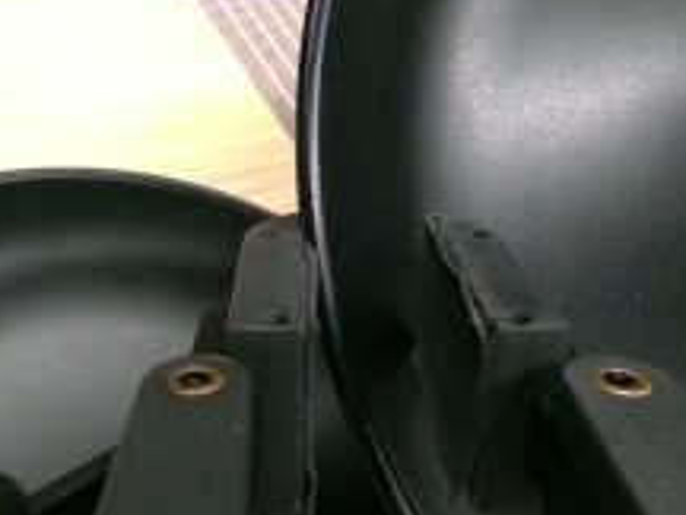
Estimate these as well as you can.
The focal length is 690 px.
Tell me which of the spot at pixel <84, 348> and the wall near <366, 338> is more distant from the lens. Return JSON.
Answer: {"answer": "spot at pixel <84, 348>"}
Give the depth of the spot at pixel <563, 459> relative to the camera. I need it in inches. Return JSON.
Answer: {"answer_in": 3}
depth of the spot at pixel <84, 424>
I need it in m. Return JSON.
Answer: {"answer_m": 0.18}
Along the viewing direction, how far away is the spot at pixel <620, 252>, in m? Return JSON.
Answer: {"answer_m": 0.16}
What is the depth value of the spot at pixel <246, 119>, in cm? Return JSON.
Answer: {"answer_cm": 29}
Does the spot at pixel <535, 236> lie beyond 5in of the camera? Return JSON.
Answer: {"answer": true}
